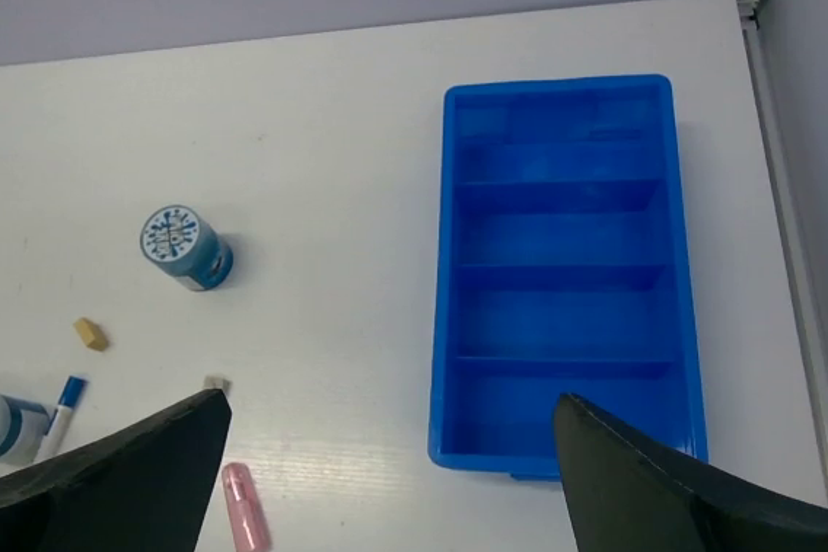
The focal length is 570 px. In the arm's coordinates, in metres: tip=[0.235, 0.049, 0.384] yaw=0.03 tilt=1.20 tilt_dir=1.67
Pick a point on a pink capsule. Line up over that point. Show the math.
Pink capsule: pixel (244, 510)
Where the gripper would land: (477, 488)
Offset right in the picture ≈ -0.211 m
Offset up in the picture ≈ -0.020 m
Picture right, in the arm's axes = (cos(yaw), sin(yaw)) = (cos(0.03), sin(0.03)) = (1.000, 0.030)
Picture up, in the arm's axes = (-sin(yaw), cos(yaw)) = (-0.030, 1.000)
Move = offset right × picture right + offset up × picture up = -0.211 × (1.000, 0.030) + (-0.020) × (-0.030, 1.000) = (-0.210, -0.026) m
Target = tip + move = (0.235, 0.049) + (-0.210, -0.026) = (0.025, 0.023) m
Length of the move = √((-0.210)² + (-0.026)²) = 0.212 m
Already lined up (within 0.02 m)? 0.212 ≥ 0.02, so no
